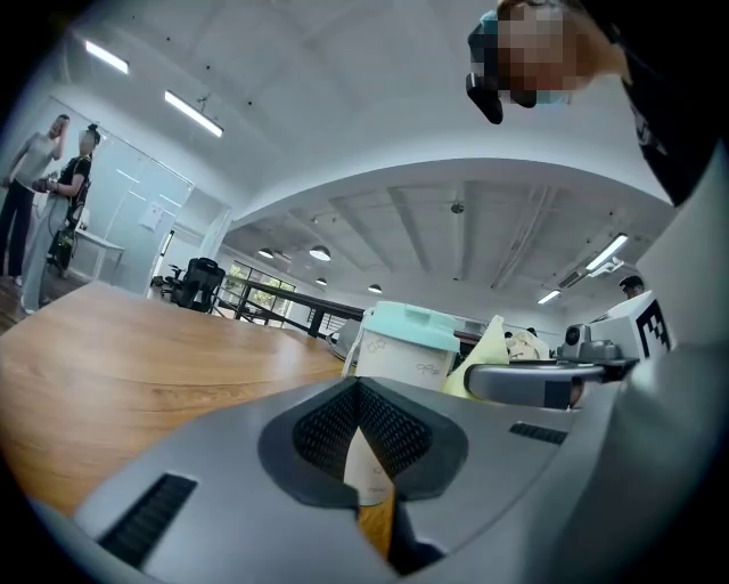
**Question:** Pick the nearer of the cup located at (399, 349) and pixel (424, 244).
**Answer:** cup located at (399, 349)

